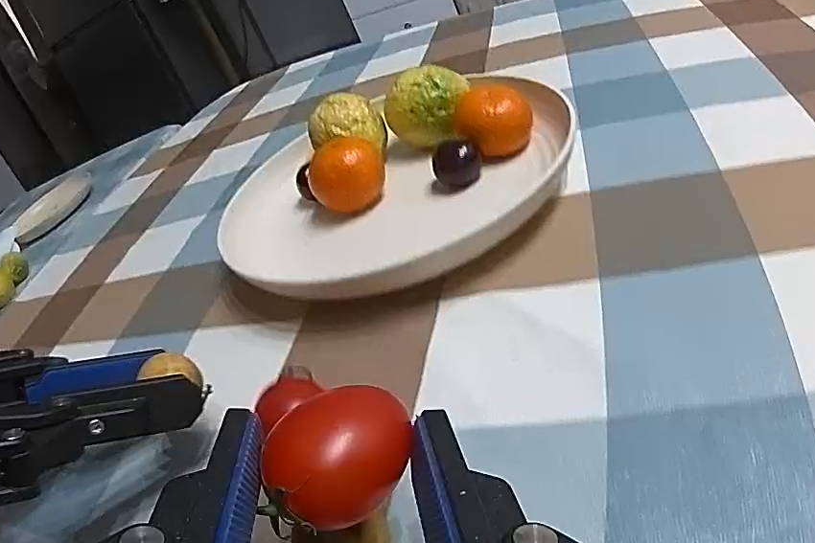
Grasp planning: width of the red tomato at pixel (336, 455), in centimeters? Roughly 2.8 cm.
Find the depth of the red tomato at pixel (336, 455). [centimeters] Roughly 11.5 cm.
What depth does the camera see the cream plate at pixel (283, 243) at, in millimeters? Roughly 328 mm.
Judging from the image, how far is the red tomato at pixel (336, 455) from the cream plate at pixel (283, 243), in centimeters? Roughly 22.3 cm.
